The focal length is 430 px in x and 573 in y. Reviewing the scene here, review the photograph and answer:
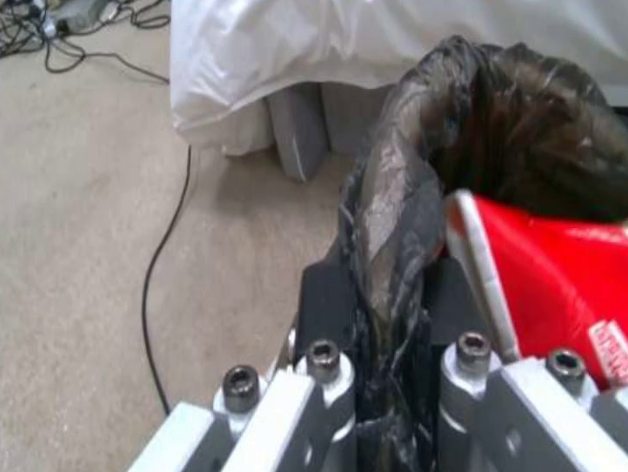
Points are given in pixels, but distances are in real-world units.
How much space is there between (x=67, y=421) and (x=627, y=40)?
0.850 meters

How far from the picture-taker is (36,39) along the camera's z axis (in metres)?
1.688

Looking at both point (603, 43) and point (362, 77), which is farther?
point (362, 77)

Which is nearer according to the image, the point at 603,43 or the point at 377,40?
the point at 603,43

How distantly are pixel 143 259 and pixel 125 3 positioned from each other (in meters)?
1.229

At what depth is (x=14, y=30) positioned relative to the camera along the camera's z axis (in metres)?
1.761

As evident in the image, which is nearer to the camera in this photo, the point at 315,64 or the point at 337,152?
the point at 315,64

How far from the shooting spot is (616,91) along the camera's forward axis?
47.6 cm

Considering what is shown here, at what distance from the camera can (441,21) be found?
0.529 m

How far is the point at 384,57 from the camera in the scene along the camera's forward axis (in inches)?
23.88

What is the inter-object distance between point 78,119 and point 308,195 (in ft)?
2.608

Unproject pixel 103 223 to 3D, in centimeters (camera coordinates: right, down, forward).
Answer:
(-46.3, -2.0, 96.2)

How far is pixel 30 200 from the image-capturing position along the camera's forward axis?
1063mm

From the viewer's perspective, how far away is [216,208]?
0.918 metres

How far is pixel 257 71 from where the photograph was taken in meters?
0.715

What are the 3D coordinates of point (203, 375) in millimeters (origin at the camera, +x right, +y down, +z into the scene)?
(-173, 167, 685)

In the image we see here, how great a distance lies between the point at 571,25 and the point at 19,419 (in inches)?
35.03
